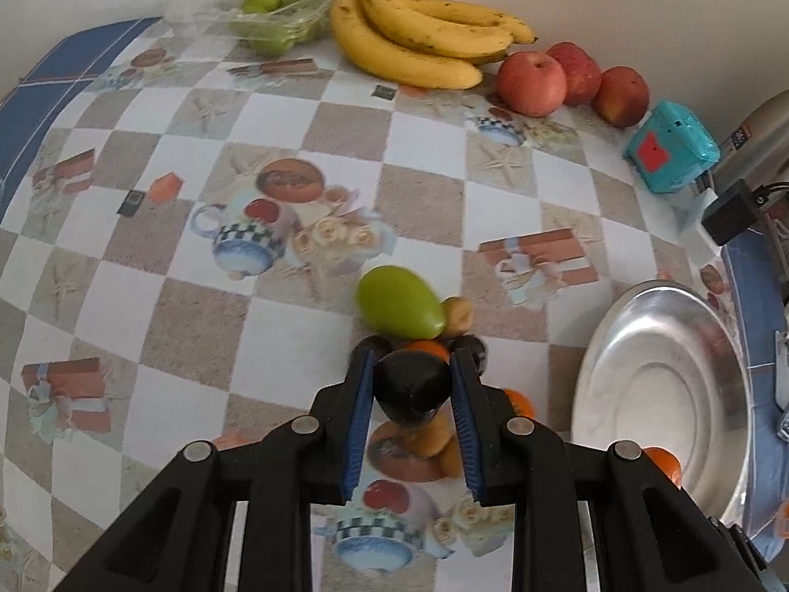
- Going by the picture, should the teal box located at (673, 147) be shifted left or right to make it more off-centre?
= right
- Want the teal box located at (673, 147) closer to the image centre? Push it from which side, left or right?
= right
